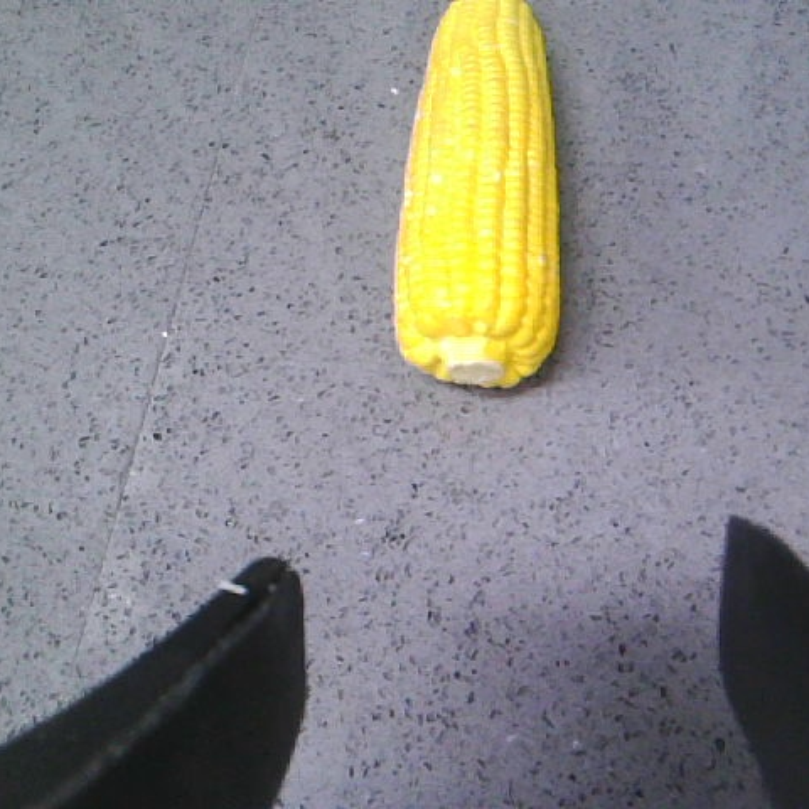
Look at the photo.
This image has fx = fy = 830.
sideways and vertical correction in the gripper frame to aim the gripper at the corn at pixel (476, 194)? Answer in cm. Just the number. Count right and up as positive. -1.2, 3.7
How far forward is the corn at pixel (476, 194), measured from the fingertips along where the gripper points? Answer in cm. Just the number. 15.7
